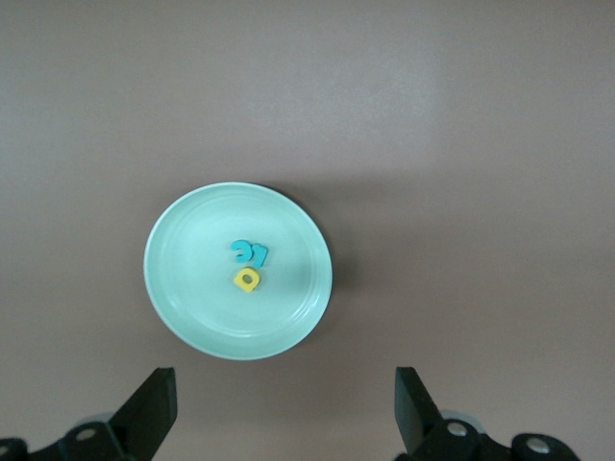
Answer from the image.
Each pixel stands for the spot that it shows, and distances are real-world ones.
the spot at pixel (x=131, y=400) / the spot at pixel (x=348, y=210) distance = 301 millimeters
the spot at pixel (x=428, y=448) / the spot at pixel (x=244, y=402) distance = 406 millimeters
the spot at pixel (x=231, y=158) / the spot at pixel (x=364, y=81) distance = 155 millimeters
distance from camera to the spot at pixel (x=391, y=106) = 369 millimeters
